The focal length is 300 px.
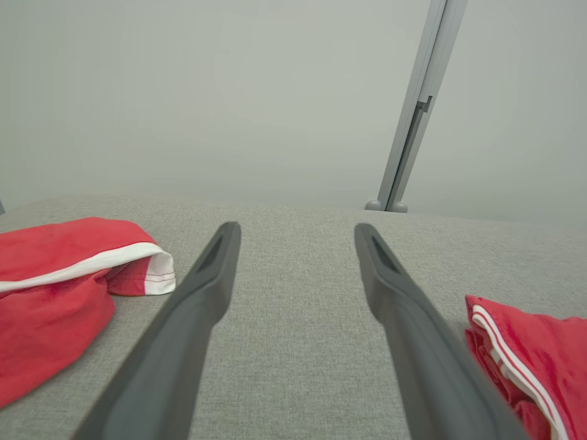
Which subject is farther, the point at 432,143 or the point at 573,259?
the point at 432,143

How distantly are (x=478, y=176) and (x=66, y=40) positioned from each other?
936mm

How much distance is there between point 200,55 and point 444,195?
646 mm

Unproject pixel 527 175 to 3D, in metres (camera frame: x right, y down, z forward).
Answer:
(0.588, -0.111, 0.717)

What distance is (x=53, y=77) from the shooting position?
59.5cm

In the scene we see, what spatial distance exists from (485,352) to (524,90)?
0.653m

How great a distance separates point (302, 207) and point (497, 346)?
11.49 inches

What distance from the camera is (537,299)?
0.295 metres

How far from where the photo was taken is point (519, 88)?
60.9 cm

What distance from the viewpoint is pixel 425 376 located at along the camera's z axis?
0.191 feet

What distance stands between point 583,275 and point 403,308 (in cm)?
42.8

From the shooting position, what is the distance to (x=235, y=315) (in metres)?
0.252

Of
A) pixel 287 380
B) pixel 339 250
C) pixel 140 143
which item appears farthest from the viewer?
pixel 140 143

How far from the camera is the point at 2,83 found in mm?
596

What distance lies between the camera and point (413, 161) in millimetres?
702

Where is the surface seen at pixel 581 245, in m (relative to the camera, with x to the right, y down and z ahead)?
(0.424, 0.039, 0.414)

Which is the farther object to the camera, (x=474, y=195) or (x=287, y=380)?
(x=474, y=195)

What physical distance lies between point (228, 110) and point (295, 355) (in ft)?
1.795

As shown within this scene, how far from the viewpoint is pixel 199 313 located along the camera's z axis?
0.072 m

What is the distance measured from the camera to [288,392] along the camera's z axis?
0.666ft

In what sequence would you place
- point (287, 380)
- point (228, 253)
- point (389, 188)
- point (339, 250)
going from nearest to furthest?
point (228, 253) < point (287, 380) < point (339, 250) < point (389, 188)

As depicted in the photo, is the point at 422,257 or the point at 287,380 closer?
the point at 287,380

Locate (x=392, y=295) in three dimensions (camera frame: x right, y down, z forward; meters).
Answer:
(0.024, 0.019, 0.074)
